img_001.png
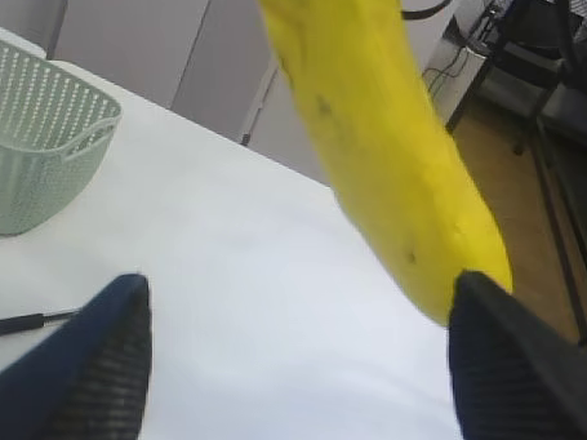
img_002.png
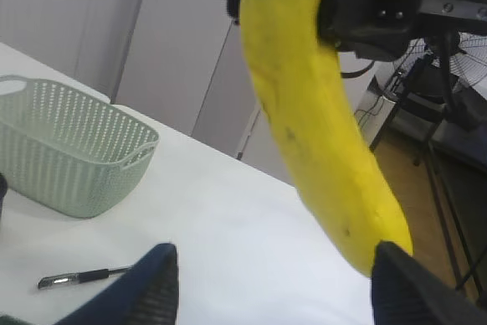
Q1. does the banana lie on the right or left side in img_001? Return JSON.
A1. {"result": "right"}

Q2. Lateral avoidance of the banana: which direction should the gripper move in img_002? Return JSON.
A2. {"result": "left"}

